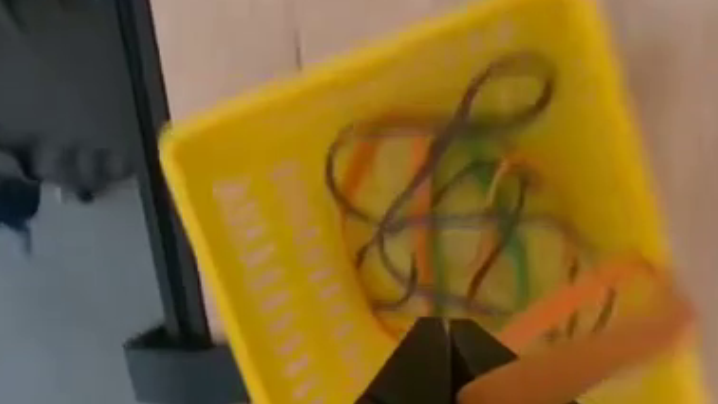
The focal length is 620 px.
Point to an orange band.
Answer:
[570,348]

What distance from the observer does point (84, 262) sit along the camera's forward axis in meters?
1.23

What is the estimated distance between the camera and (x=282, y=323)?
0.588ft

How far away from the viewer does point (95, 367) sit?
127.8 centimetres

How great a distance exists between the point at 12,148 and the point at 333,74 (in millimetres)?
556

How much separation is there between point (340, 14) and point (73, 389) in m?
1.35

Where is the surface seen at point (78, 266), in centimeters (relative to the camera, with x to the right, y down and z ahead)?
(-54.8, 12.8, 123.4)

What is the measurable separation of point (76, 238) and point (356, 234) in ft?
3.79

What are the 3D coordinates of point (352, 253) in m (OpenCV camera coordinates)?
(-0.002, 0.017, 0.203)

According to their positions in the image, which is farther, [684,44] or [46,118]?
[46,118]

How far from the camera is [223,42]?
0.722 ft

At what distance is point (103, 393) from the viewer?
1285mm

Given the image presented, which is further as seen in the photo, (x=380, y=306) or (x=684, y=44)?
(x=380, y=306)

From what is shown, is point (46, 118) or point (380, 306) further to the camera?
point (46, 118)

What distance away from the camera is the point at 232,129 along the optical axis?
163 millimetres

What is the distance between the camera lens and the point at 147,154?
0.24 meters

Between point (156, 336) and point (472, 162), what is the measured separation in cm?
15.4

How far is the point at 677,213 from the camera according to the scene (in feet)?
0.56
